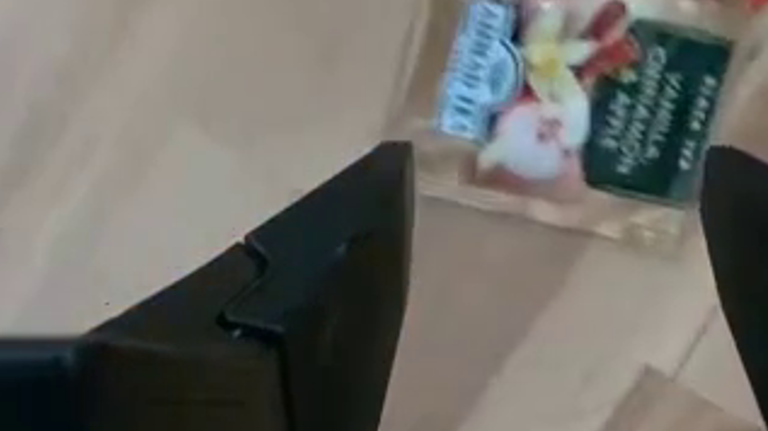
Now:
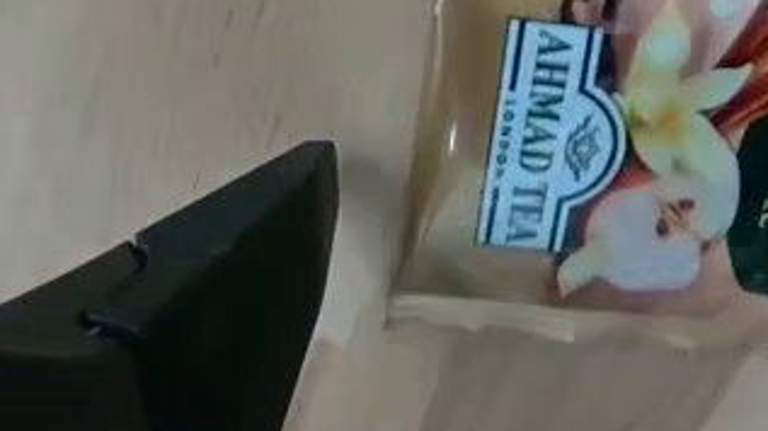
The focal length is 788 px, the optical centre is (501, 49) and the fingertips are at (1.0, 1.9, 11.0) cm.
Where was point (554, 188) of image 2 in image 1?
[480, 99]
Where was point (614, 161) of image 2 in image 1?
[516, 87]
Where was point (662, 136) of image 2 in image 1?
[544, 76]
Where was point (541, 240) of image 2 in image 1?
[470, 133]
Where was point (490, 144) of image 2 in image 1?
[446, 67]
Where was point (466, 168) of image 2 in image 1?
[432, 81]
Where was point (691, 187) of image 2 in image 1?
[559, 111]
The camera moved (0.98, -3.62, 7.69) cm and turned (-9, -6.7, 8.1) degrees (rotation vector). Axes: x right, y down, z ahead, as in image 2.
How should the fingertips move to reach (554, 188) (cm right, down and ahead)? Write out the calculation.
Match in image 1: (480, 99)
Lens distortion: small
With the camera's turn undone = (480, 99) rotated by (9, 6.7, -8.1) degrees = (571, -29)
Parallax in y = -29 - 188 = -217 px
Pixels from centre = -29 - 49 = -78 px
Depth = (focal length * move down - pixels from centre * move ahead) / parallax = (788 * (-3.62) - (-78) * 7.69) / (-217) = (-2852.56 - (-599.82)) / (-217) = -2252.74 / (-217) = 10.4 cm
Right of the camera = (x - centre x) * depth / focal length = (554 - 501) * 10.4 / 788 = 0.7 cm
Down from the camera = (y - centre y) * depth / focal length = (188 - 49) * 10.4 / 788 = 1.8 cm
Offset = (right, down, depth) - fingertips = (0.7, 1.8, 10.4) - (1.0, 1.9, 11.0) = (-0.3, -0.1, -0.6) cm
Between the fingers? yes
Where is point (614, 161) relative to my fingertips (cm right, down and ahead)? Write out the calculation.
Match in image 1: (516, 87)
Lens distortion: small
With the camera's turn undone = (516, 87) rotated by (9, 6.7, -8.1) degrees = (605, -46)
Parallax in y = -46 - 161 = -207 px
Pixels from centre = -46 - 49 = -95 px
Depth = (focal length * move down - pixels from centre * move ahead) / parallax = (788 * (-3.62) - (-95) * 7.69) / (-207) = (-2852.56 - (-730.55)) / (-207) = -2122.01 / (-207) = 10.3 cm
Right of the camera = (x - centre x) * depth / focal length = (614 - 501) * 10.3 / 788 = 1.5 cm
Down from the camera = (y - centre y) * depth / focal length = (161 - 49) * 10.3 / 788 = 1.5 cm
Offset = (right, down, depth) - fingertips = (1.5, 1.5, 10.3) - (1.0, 1.9, 11.0) = (0.5, -0.4, -0.7) cm
Between the fingers? yes
